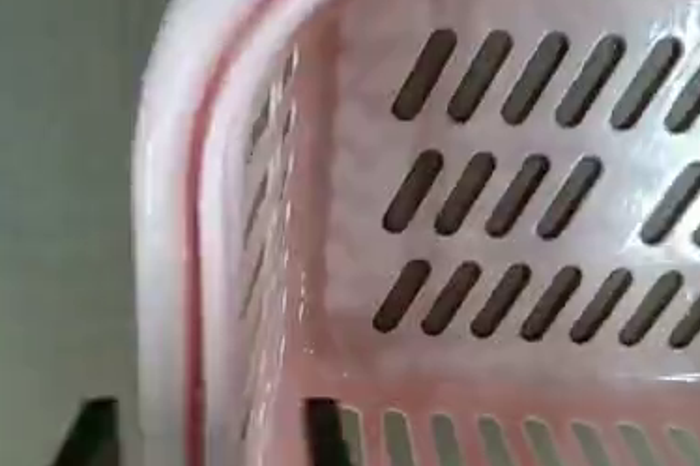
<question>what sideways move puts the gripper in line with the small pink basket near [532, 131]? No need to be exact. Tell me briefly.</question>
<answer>Around 10 centimetres to the right.</answer>
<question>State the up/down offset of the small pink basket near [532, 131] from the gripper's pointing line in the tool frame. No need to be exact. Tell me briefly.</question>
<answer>Looks like 6 centimetres up.</answer>
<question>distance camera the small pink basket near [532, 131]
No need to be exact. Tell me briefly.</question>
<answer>24 centimetres, roughly.</answer>
